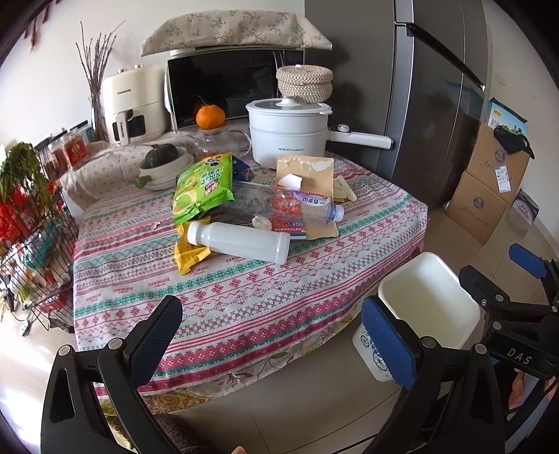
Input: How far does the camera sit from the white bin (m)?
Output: 0.437 m.
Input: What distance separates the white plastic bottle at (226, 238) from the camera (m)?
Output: 0.334 m.
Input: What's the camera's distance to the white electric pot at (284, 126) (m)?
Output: 0.475 m.
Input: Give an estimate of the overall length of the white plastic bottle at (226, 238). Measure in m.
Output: 0.165 m.
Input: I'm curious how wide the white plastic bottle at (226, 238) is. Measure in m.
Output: 0.048 m.
